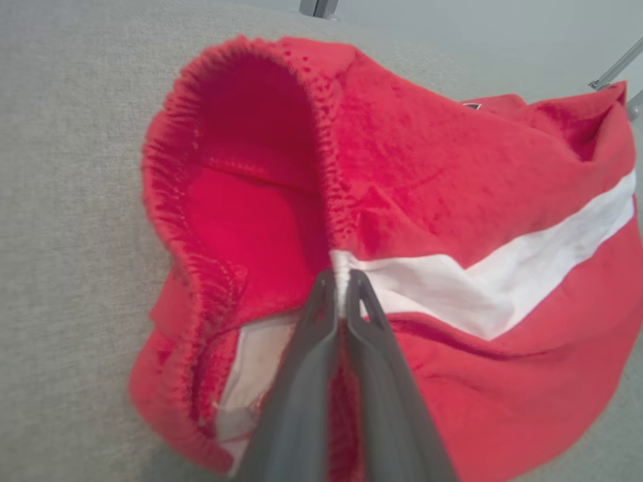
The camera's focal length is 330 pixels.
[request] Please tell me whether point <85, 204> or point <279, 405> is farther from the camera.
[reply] point <85, 204>
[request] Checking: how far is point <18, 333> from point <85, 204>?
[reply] ~50 millimeters
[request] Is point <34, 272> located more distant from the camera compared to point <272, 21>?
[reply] no
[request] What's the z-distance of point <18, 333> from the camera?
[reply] ~102 millimeters
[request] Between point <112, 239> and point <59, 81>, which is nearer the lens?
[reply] point <112, 239>
